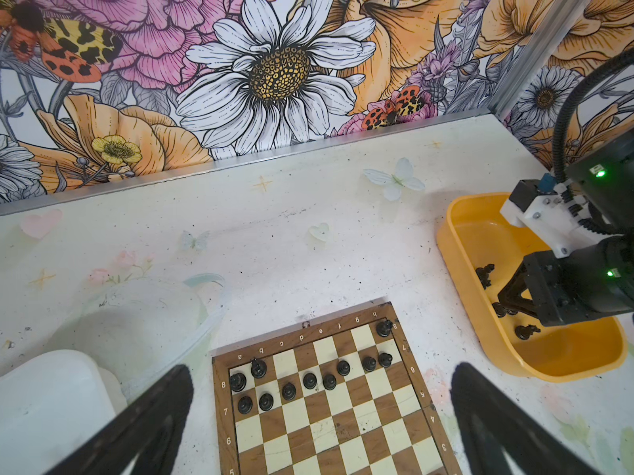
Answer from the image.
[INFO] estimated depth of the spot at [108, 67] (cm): 35.1
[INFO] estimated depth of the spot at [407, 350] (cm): 34.4
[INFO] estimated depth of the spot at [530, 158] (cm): 56.6
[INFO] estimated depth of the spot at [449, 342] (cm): 36.7
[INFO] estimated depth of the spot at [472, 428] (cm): 8.5
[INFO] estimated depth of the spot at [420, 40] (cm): 46.7
